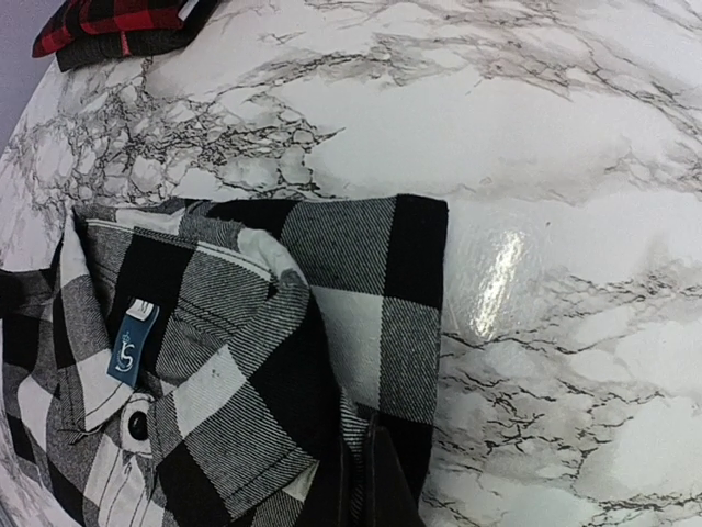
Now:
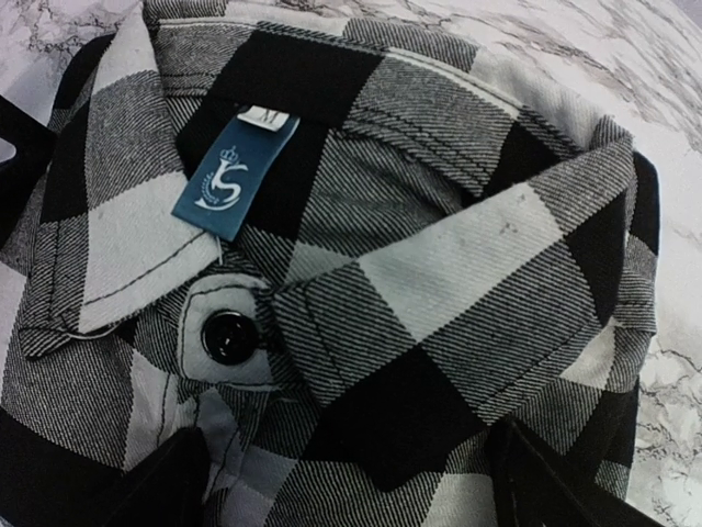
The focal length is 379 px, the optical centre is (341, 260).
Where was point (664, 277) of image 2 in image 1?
hidden
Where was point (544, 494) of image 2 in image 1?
on the gripper
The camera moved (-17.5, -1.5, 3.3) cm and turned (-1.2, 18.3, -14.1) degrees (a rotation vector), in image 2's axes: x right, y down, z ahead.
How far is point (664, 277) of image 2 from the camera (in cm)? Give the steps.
Match in image 1: hidden, so can't triangulate
Depth: about 13.0 cm
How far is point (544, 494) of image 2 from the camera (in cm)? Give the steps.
Match in image 1: it moves with the camera, so can't triangulate
Depth: about 6.4 cm
